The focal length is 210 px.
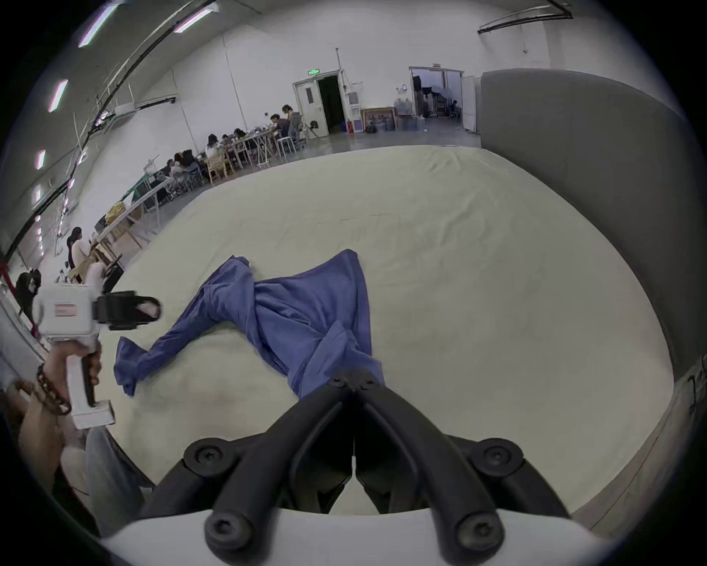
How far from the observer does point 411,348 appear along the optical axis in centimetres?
25.2

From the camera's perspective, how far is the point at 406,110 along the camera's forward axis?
460.1 cm

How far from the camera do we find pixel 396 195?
21.74 inches

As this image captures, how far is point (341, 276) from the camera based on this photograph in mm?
344

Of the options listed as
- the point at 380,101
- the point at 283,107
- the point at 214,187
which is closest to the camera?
the point at 214,187

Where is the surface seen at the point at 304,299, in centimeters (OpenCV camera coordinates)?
(-7.4, 2.4, 31.1)

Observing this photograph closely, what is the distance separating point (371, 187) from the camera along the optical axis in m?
0.609

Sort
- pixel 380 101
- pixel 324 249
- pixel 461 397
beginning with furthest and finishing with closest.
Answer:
pixel 380 101
pixel 324 249
pixel 461 397

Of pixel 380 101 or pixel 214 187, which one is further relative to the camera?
pixel 380 101

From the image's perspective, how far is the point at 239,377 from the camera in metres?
0.250

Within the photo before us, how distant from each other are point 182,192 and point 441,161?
24.384 feet

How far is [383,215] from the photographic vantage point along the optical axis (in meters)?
0.481

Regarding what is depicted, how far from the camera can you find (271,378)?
246 mm

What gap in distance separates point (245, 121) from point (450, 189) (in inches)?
315.86

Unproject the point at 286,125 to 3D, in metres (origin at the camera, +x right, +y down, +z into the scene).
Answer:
(-1.593, -3.745, 3.906)

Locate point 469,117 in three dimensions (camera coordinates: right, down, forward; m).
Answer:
(3.480, -4.964, 4.333)

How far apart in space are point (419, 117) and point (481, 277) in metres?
6.523

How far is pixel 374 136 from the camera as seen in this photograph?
15.081 ft

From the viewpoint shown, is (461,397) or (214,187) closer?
(461,397)

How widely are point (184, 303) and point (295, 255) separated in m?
0.293

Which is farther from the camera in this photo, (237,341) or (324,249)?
(324,249)

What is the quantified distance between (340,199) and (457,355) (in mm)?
508

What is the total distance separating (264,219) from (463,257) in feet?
1.780
